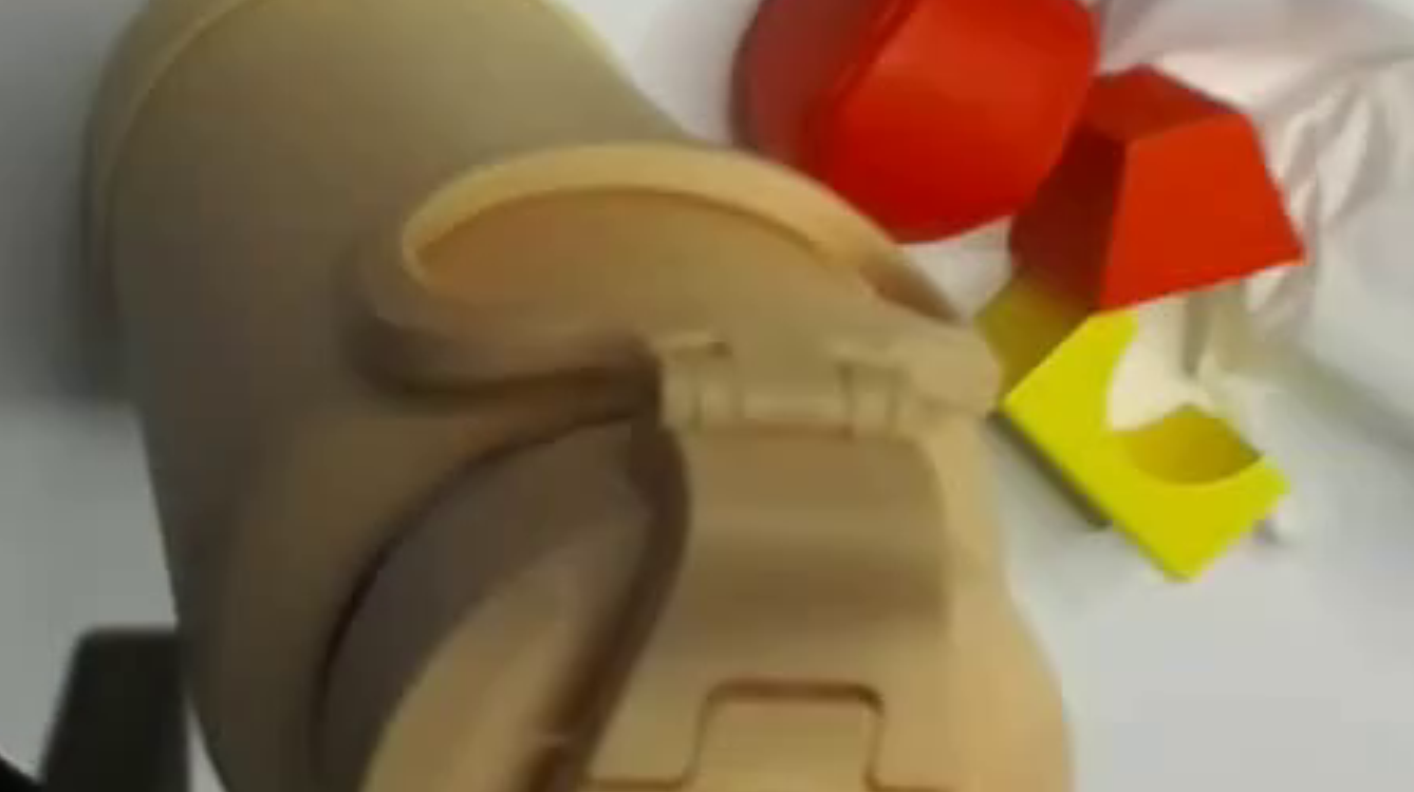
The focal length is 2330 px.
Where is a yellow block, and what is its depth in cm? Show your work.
Location: (1177, 479)
Opposite edges: (1002, 293), (1235, 544)
Size in pixels = sqrt((1235 - 1002)^2 + (544 - 293)^2) = 342 px
Real size: about 6.8 cm
Distance = focal length * real size / size in pixels = 2330 * 6.8 / 342 = 46.3 cm
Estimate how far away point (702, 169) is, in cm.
24.2
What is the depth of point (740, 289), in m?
0.217
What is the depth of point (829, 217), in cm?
24.4
